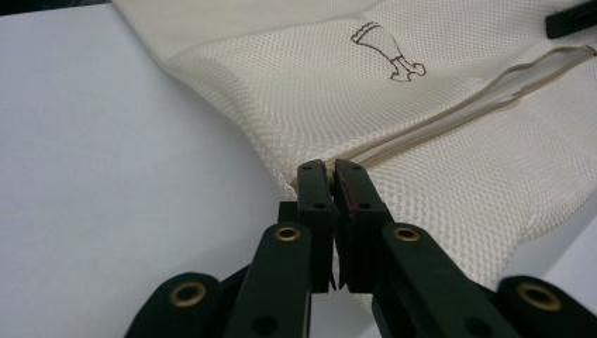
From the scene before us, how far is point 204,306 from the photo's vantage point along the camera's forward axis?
0.055 m

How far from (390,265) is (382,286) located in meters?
0.010

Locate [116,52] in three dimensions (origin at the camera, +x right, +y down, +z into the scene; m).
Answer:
(-0.170, -0.108, 0.282)

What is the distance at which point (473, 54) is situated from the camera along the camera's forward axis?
10.77 inches

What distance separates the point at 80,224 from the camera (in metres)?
0.180

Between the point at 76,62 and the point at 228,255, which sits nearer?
the point at 228,255

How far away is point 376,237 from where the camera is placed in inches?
3.08

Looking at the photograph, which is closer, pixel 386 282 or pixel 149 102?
pixel 386 282

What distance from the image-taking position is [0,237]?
0.560ft

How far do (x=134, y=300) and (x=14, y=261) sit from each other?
0.229 ft

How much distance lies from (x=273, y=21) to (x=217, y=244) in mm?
272

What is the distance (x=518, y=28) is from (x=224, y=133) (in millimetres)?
277

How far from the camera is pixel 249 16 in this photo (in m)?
0.350

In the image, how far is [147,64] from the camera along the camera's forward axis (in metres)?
0.278

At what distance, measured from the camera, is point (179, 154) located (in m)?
0.222

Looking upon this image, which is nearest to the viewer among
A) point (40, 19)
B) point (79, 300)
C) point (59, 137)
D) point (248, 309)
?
point (248, 309)

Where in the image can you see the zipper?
(451, 117)

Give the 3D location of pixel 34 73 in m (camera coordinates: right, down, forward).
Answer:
(-0.220, -0.079, 0.252)
